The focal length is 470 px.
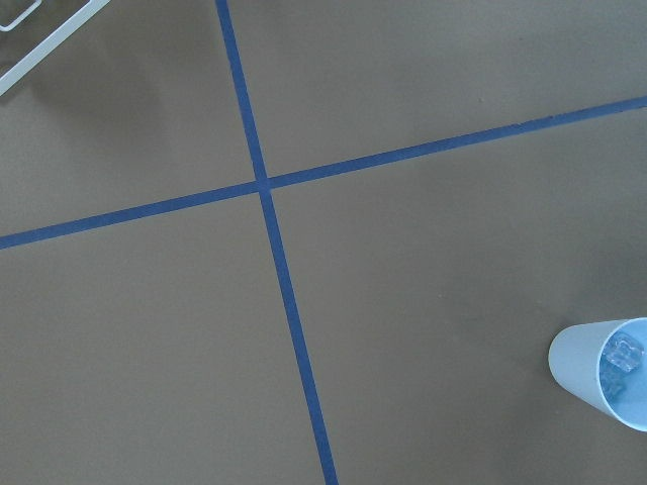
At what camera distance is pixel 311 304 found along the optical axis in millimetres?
392

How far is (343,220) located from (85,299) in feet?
0.722

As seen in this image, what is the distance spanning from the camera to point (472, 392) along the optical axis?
1.289 ft

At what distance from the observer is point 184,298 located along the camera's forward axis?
38.5cm

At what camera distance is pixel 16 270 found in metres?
0.379

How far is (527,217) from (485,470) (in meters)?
0.216

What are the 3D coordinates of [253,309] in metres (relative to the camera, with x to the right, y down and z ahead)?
(-0.058, 0.053, 0.388)

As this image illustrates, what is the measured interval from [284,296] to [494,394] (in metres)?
0.194

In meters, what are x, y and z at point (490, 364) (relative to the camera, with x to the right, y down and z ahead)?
(0.140, 0.100, 0.396)

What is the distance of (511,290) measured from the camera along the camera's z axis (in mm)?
404

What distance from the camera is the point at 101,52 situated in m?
0.402

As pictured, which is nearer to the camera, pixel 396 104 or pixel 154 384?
pixel 154 384

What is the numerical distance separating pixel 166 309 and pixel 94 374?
0.075m

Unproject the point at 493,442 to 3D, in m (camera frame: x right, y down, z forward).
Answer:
(0.141, 0.164, 0.390)

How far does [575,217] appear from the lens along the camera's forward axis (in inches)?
16.31

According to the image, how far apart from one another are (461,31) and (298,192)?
0.689 feet

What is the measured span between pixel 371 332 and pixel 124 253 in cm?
21.4

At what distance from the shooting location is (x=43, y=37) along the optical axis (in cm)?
39.8

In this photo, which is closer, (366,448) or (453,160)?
(366,448)

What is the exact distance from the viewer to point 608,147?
1.389ft

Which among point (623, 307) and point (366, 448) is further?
point (623, 307)
